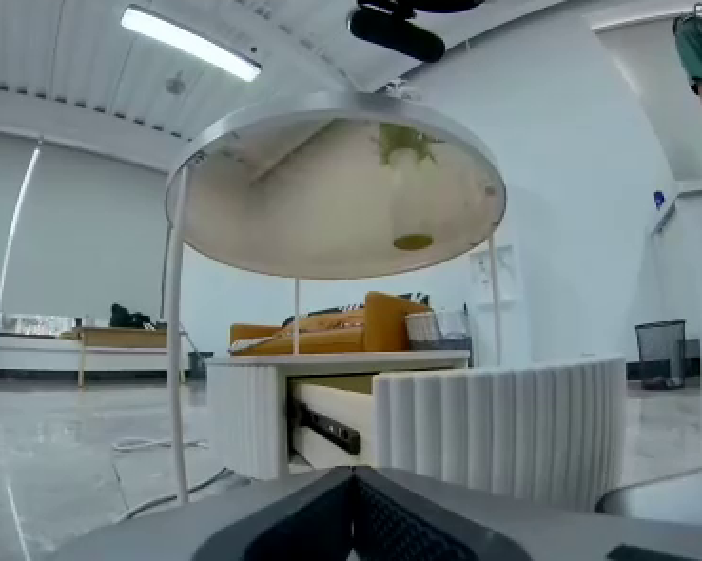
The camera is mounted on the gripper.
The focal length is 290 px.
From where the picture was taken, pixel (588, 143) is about 145.0 cm away.
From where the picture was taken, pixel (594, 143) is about 142.6 cm away.
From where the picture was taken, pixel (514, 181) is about 172.4 cm away.
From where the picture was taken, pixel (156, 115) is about 263.5 cm away.
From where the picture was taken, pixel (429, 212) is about 48.7 cm away.
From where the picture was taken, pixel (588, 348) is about 128.9 cm away.
